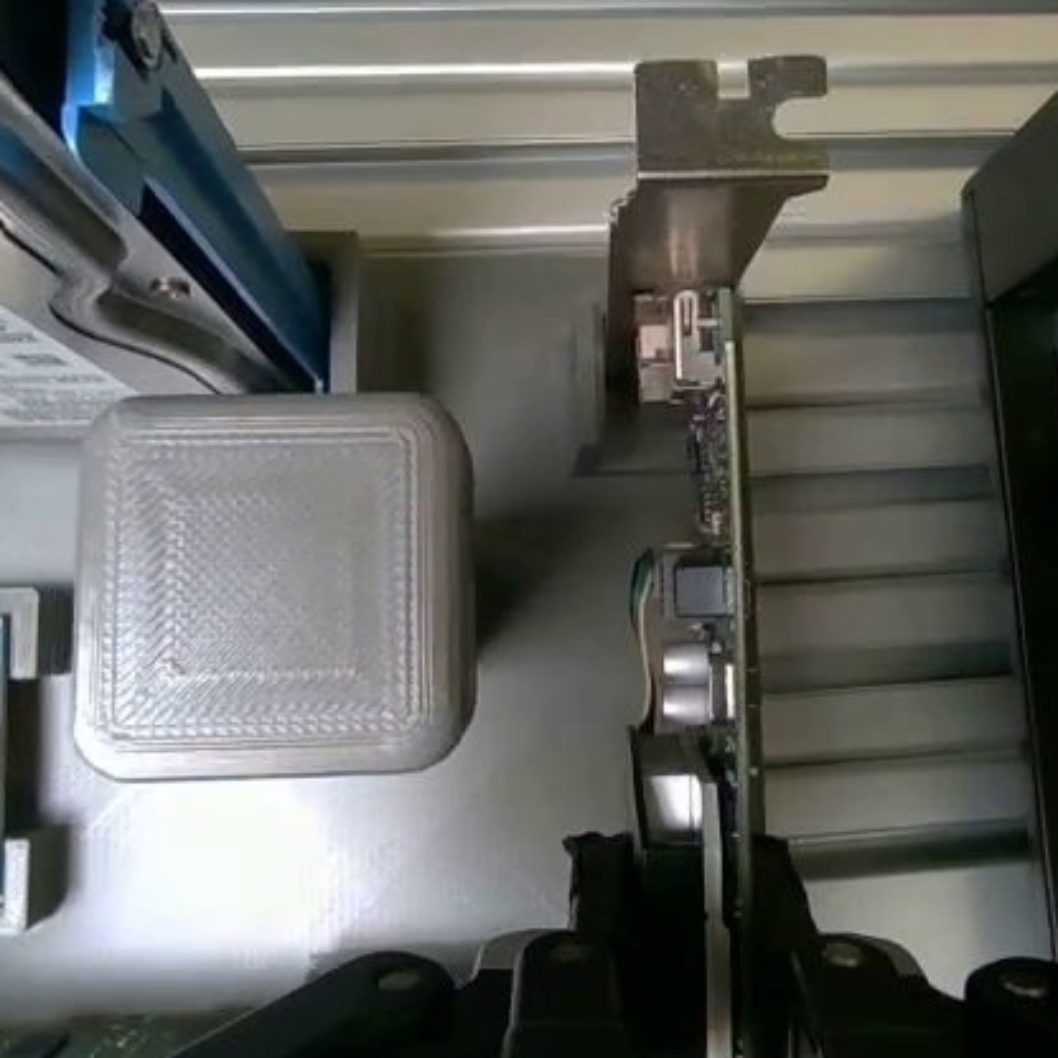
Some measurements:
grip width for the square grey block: 1 inch
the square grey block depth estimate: 3 inches
